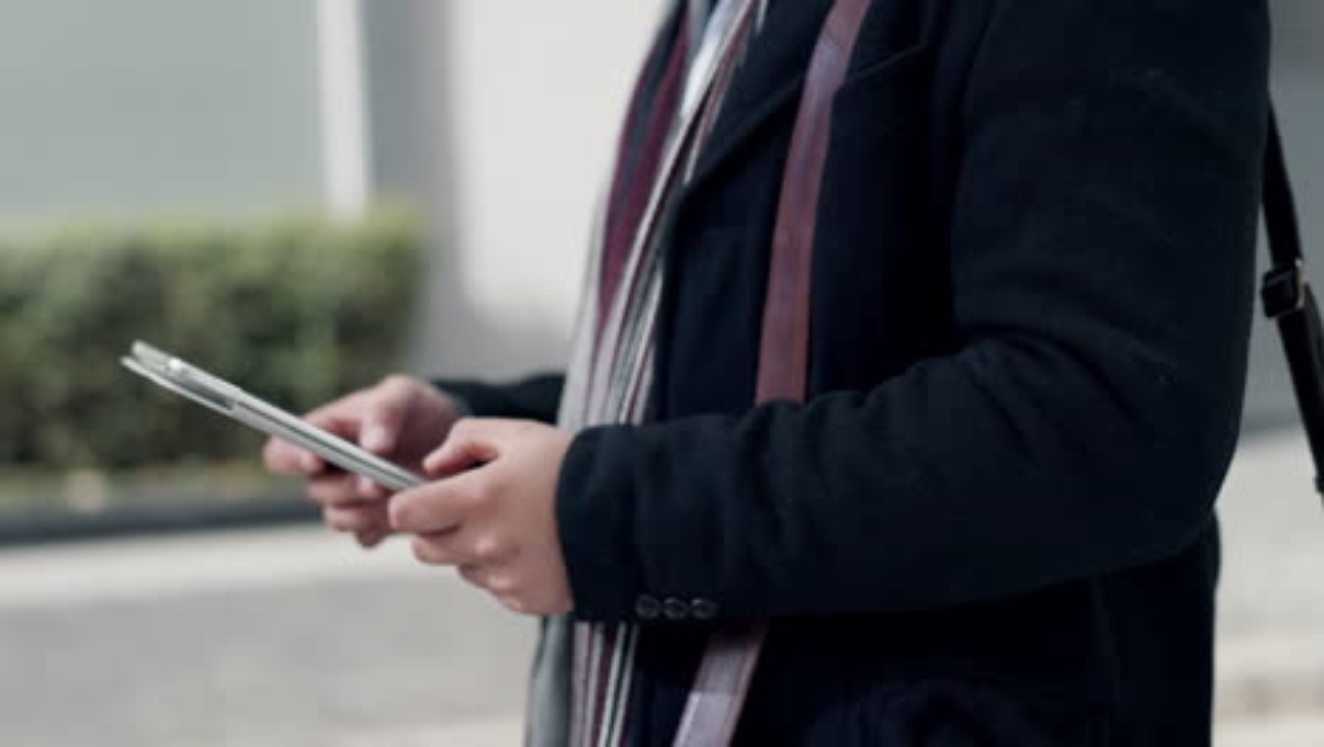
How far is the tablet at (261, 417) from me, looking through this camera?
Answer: 1.47 metres
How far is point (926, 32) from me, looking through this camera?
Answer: 1.40 metres
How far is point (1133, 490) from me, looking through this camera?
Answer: 1.35 metres
